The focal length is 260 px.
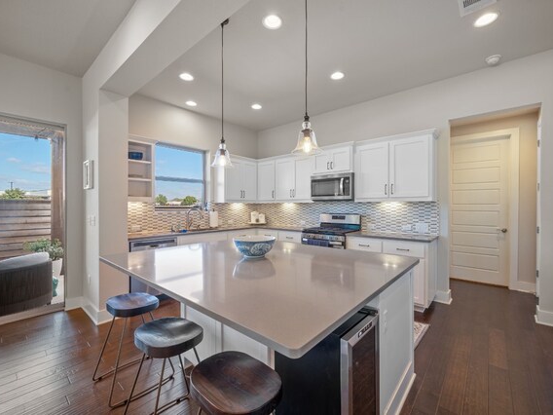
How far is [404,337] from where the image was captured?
1.75 m

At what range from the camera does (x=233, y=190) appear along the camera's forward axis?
4950 mm

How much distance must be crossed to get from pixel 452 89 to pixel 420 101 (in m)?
0.40

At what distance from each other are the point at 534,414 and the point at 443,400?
524 millimetres

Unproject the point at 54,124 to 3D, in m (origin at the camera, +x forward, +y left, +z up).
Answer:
(3.40, 2.80, 1.05)

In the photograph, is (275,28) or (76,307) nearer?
(275,28)

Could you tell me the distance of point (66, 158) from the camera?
3430 mm

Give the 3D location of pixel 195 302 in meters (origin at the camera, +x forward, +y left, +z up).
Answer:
(1.05, 0.32, -0.38)

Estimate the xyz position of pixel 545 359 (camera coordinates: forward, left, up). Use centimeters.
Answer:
(212, -229, -130)

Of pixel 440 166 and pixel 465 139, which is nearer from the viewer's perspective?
pixel 440 166

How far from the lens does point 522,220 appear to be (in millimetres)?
3865

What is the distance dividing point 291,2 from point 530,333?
12.8 feet

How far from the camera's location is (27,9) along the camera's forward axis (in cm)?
232

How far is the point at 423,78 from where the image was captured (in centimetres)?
337

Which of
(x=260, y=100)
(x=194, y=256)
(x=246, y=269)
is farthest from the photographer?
(x=260, y=100)

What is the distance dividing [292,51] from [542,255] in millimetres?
3569

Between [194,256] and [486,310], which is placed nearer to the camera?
[194,256]

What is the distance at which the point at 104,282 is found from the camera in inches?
122

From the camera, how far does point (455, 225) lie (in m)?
4.50

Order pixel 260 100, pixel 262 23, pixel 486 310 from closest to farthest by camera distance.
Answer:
pixel 262 23
pixel 486 310
pixel 260 100

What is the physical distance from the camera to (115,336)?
8.83 feet

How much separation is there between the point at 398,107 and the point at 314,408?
154 inches

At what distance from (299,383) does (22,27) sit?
3825 millimetres
